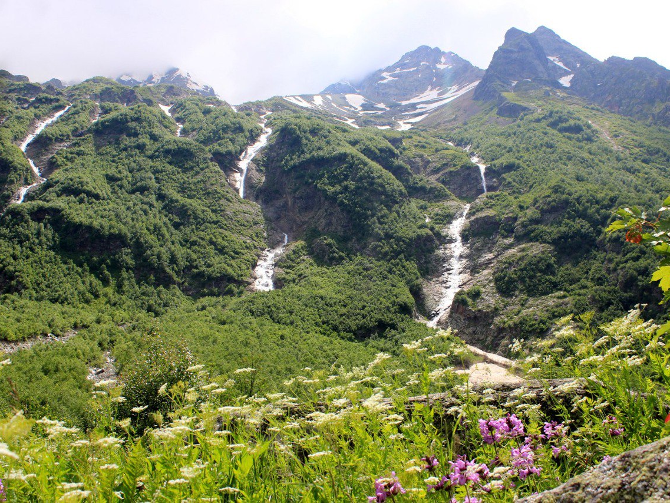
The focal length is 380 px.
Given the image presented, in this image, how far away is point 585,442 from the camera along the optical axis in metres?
3.16

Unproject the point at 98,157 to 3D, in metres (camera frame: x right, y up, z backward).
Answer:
(-44.65, 17.87, -72.68)

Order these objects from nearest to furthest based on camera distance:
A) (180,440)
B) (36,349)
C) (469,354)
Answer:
(180,440) < (469,354) < (36,349)

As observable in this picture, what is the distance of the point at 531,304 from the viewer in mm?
44346

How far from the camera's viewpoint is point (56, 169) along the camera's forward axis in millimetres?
66850

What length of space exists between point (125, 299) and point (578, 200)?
2499 inches

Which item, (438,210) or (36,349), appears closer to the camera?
(36,349)

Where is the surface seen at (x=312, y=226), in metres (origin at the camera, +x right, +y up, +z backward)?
(-4.17, 4.59, -69.84)

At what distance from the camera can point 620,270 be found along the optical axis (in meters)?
42.3

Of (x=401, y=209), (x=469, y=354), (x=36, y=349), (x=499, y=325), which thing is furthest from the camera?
(x=401, y=209)

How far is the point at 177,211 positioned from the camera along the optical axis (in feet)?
217

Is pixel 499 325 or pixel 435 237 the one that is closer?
pixel 499 325

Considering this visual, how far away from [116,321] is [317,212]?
4004 centimetres

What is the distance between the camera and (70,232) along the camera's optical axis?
49.7m

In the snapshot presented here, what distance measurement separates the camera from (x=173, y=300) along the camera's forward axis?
48.7 meters

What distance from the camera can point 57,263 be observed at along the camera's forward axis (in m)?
45.2

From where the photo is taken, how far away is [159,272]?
5205 cm

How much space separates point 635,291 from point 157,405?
46651 mm

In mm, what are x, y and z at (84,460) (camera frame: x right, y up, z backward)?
(-1987, -1658, -3056)

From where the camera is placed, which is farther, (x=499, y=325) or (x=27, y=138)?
(x=27, y=138)

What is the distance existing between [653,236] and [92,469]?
4045 millimetres

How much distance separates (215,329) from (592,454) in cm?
3808

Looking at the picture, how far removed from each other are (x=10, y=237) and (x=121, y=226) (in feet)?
37.9
